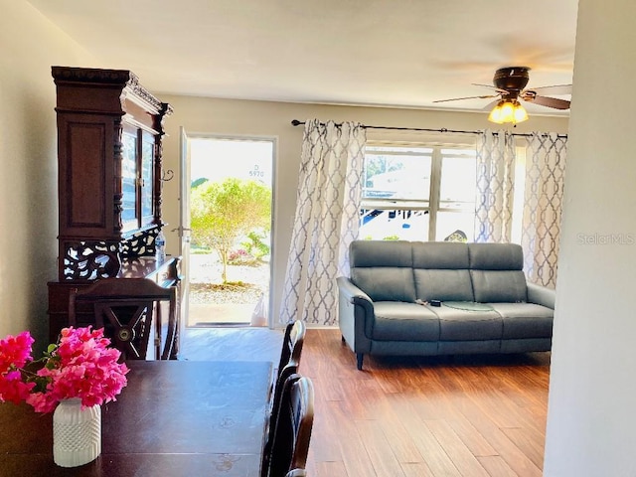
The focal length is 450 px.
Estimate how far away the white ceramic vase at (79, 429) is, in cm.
113.5
